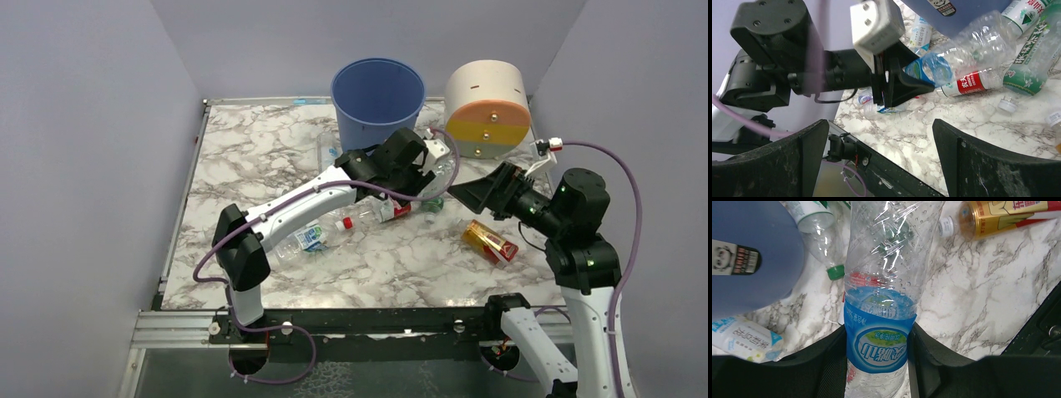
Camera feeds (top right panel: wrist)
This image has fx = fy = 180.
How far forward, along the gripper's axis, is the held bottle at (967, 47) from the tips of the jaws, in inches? about 6.0 inches
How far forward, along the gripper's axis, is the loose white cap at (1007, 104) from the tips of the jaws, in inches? about 4.9 inches
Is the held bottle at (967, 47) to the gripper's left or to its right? right
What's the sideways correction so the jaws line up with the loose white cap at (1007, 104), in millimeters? right: 237 millimeters
